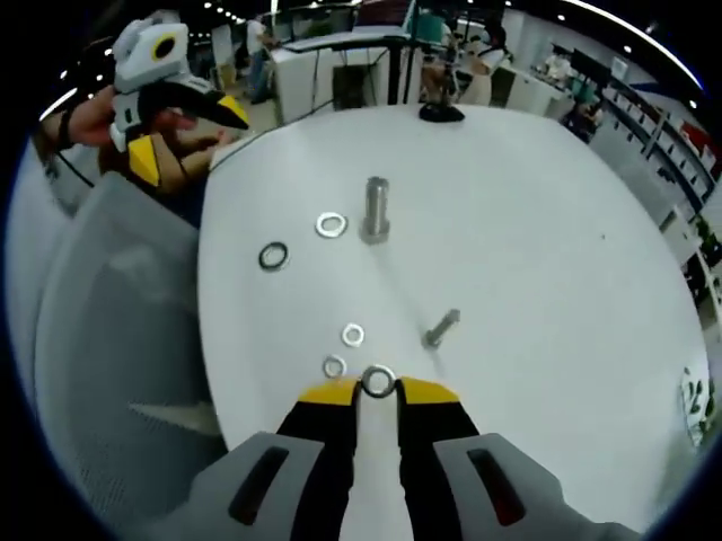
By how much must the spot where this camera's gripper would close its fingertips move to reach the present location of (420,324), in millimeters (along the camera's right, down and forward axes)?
(40, -20, 75)

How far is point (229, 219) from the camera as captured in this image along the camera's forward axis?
0.266 metres

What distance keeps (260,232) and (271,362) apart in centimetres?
14.8

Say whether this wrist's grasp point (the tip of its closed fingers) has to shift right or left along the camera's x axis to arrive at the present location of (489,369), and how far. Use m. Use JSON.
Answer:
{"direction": "right", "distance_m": 0.100}

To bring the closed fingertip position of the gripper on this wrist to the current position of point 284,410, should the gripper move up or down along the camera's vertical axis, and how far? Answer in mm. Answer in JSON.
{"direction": "down", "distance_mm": 47}

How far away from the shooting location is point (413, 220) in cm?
26.0

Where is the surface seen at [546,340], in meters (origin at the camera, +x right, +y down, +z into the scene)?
(0.179, 0.066, 0.186)

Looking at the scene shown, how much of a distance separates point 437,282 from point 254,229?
211 mm

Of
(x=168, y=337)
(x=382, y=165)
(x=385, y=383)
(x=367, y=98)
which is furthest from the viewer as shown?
(x=367, y=98)

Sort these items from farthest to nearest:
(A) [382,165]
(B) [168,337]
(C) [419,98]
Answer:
(C) [419,98] > (A) [382,165] > (B) [168,337]

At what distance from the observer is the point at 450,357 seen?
18.4 centimetres

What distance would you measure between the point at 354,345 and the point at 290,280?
88mm

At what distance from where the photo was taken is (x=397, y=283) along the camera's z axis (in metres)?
0.220

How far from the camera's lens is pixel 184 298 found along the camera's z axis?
0.723 ft

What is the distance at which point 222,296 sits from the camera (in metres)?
0.211

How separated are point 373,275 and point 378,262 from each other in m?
0.016

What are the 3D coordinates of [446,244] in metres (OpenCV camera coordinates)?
(0.082, -0.034, 0.244)

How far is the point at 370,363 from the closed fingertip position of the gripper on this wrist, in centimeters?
5.8

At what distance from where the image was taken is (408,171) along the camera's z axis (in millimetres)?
308

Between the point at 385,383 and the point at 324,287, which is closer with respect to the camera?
the point at 385,383

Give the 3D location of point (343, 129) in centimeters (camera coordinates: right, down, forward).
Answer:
(-4.6, -26.8, 37.8)

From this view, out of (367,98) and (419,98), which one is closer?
(419,98)

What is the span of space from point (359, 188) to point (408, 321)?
0.178 meters

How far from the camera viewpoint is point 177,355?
0.572 feet

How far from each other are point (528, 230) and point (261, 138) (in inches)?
18.97

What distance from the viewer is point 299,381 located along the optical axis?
0.174m

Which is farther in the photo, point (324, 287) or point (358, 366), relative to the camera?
point (324, 287)
